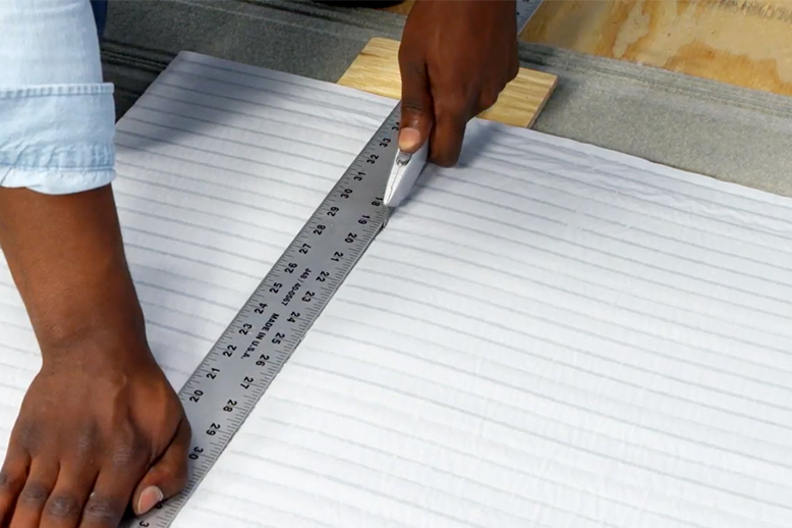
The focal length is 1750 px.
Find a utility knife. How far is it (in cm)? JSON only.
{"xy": [404, 174], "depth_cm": 144.7}
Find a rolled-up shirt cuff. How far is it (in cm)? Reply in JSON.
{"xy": [29, 135], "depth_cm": 123.3}
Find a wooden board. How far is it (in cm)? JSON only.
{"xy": [368, 80], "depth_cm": 163.3}
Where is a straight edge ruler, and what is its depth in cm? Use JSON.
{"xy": [240, 372], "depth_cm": 134.7}
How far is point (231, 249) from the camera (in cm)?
145.4
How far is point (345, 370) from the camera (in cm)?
135.0
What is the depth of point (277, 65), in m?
1.67
